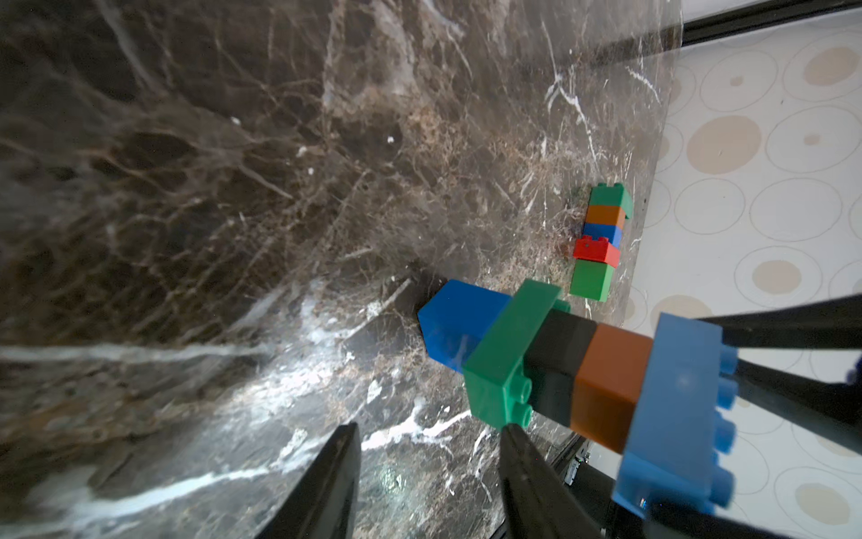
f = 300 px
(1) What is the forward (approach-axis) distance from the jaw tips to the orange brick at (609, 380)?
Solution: 17 mm forward.
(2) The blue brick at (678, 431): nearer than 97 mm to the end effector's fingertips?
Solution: yes
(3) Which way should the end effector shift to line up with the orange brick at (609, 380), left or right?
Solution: It's right for the orange brick at (609, 380).
